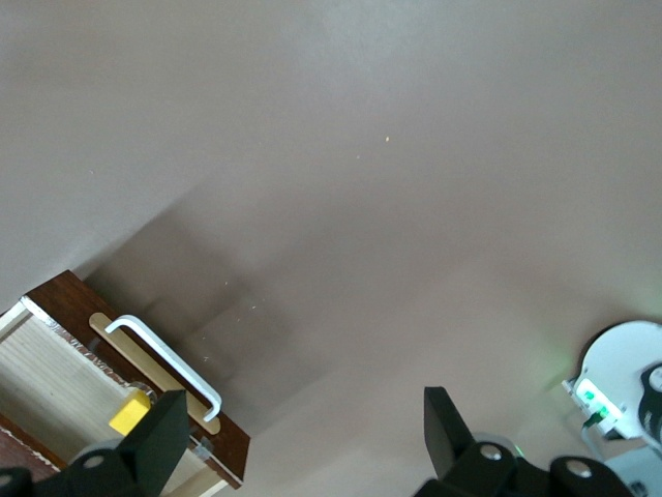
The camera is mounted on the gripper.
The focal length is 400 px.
Find a yellow block and give the pixel.
column 129, row 412
The handle is how far from the camera?
Around 46.3 cm
